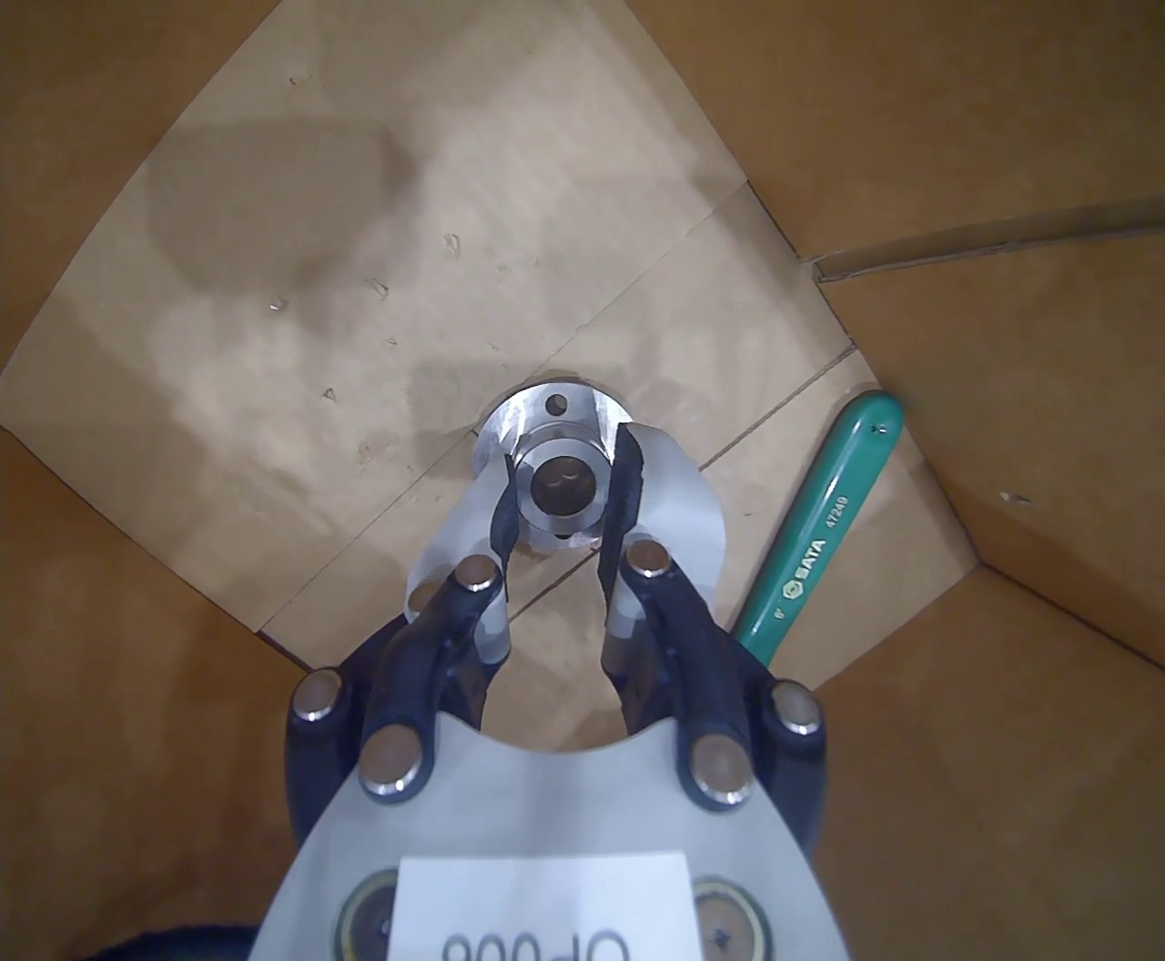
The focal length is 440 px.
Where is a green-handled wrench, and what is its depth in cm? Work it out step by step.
Pixel: (851, 459)
Opposite edges: (789, 509), (841, 537)
Apparent size = sqrt((841 - 789)**2 + (537 - 509)**2) = 59 px
True size ~ 2.0 cm
Distance = focal length * true size / apparent size = 440 * 2.0 / 59 = 14.9 cm
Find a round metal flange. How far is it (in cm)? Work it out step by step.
Pixel: (556, 429)
Opposite edges: (524, 541), (565, 380)
Apparent size = sqrt((565 - 524)**2 + (541 - 380)**2) = 166 px
True size ~ 5.3 cm
Distance = focal length * true size / apparent size = 440 * 5.3 / 166 = 14.0 cm
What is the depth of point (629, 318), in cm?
13.3
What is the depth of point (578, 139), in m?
0.117
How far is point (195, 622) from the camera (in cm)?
13.8
